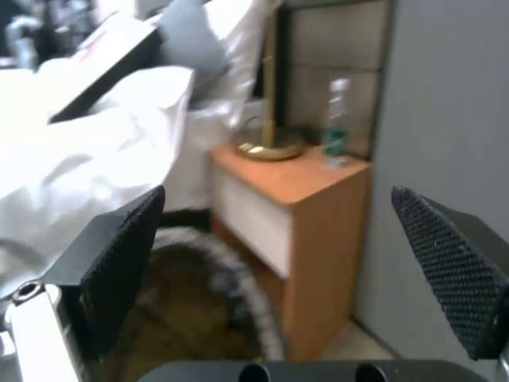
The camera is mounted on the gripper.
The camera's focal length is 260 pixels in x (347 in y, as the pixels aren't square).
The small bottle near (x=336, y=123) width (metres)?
0.055 metres
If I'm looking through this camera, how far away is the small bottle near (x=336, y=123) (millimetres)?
637 millimetres
